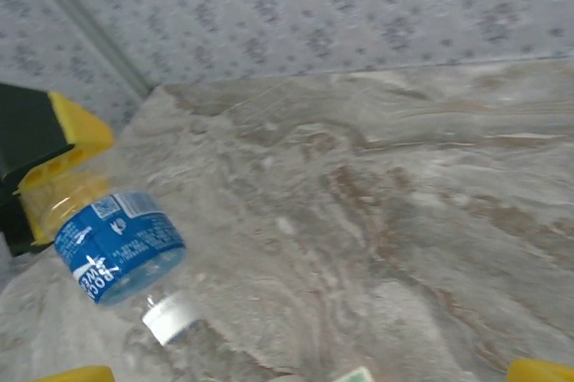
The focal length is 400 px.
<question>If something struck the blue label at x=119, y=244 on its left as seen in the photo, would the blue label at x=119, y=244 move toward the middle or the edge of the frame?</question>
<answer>the middle</answer>
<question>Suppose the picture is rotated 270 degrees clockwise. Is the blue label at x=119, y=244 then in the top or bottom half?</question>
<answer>bottom</answer>
